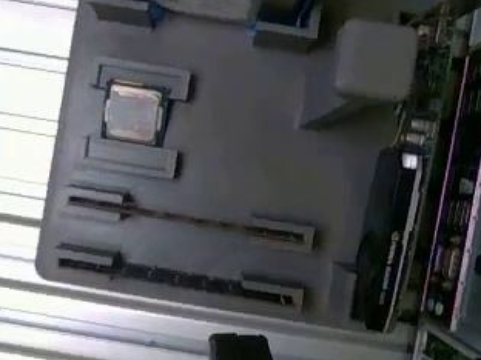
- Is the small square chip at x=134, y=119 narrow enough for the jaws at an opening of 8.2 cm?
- Yes
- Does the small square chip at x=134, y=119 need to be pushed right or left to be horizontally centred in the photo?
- Right
